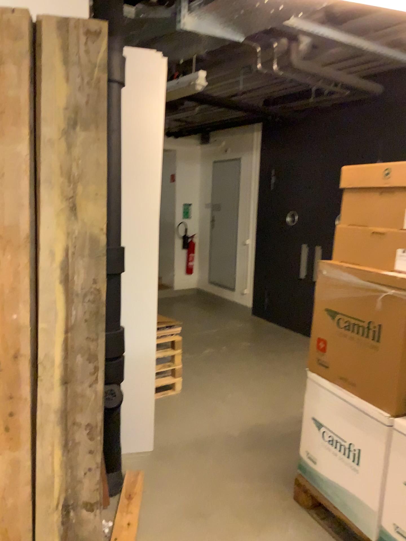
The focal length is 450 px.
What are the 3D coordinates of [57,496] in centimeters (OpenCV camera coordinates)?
(-62, 100, 193)

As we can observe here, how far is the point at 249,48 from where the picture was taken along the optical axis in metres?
4.17

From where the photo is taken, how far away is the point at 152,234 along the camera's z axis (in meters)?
2.71

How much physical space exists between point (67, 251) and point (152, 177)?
0.93 meters

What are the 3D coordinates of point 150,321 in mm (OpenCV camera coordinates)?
(-327, 356, 2822)

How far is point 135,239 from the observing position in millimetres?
2604

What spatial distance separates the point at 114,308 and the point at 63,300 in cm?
65

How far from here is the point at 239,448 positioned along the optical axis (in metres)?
3.12

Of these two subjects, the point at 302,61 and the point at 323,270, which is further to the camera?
the point at 302,61

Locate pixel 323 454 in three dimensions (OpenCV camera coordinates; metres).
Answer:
(0.65, 1.01, 2.40)

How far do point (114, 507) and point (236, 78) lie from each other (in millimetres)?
3818

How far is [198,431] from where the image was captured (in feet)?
10.9

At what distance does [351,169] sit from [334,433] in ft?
4.53

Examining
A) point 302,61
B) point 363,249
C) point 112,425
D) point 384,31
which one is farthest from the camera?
point 302,61

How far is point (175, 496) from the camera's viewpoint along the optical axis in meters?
2.54

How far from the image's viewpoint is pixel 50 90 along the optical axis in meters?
1.93

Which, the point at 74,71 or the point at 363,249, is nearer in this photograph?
the point at 74,71

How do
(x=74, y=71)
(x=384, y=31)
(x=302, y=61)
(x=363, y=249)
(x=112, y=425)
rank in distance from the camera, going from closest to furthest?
1. (x=74, y=71)
2. (x=363, y=249)
3. (x=112, y=425)
4. (x=384, y=31)
5. (x=302, y=61)

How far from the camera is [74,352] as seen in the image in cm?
194

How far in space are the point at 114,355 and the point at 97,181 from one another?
102cm

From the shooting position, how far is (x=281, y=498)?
2568mm

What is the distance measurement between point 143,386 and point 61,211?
4.59 feet

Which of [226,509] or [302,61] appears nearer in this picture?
[226,509]
